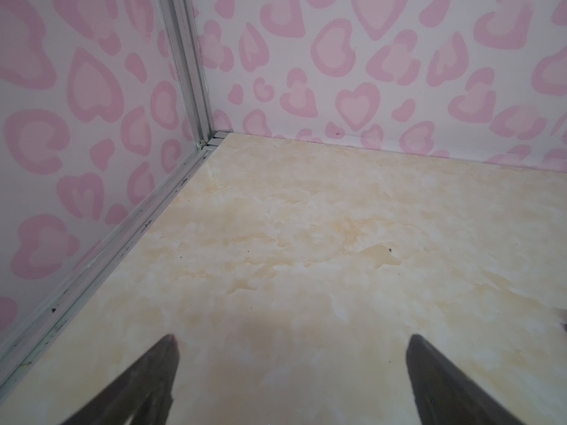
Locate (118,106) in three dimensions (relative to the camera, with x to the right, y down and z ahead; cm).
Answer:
(-21.5, -13.0, 31.9)

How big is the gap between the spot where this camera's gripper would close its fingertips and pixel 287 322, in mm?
115

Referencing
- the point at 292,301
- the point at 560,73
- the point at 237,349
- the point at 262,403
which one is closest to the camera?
the point at 262,403

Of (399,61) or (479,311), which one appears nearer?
(479,311)

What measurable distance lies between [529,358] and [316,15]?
43.6 centimetres

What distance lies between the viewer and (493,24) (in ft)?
1.009

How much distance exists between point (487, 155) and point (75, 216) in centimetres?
62.0

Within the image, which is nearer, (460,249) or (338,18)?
(460,249)

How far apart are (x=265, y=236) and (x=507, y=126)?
42.5 cm

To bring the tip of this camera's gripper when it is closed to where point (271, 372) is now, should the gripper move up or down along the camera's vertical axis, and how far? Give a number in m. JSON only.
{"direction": "down", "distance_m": 0.061}

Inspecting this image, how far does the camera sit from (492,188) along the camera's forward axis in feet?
1.083

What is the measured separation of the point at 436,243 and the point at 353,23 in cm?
30.9

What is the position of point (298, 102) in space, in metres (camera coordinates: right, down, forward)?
(0.027, -0.184, 0.426)

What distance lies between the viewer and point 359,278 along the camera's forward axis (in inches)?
9.12

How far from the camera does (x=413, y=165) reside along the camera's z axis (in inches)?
14.73

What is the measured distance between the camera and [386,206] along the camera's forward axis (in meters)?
0.306

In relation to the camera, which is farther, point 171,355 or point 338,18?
point 338,18

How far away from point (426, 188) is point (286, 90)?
0.900ft

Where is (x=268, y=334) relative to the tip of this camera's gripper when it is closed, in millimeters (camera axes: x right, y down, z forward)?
(-15, 43, 103)

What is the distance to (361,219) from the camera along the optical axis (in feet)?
0.950

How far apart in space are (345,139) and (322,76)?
111 millimetres

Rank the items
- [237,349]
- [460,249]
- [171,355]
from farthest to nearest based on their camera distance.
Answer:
[460,249] > [237,349] > [171,355]

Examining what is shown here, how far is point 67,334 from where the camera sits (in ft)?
0.652

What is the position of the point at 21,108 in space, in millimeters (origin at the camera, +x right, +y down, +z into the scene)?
(-241, -90, 228)

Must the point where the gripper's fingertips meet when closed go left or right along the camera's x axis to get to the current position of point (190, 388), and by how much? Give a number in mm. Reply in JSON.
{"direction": "left", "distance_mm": 68}

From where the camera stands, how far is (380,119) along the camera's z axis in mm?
411

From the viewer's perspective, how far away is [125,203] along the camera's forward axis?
351 mm
